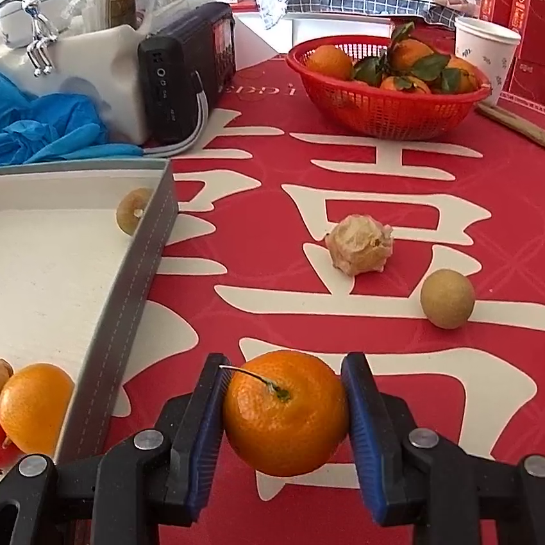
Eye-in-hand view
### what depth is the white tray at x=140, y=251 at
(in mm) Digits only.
169

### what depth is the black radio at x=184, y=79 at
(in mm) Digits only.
241

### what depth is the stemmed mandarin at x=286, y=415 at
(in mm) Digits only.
91

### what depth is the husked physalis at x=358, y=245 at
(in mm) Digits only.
177

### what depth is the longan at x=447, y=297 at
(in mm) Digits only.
156

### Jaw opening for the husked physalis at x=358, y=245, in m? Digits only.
0.031

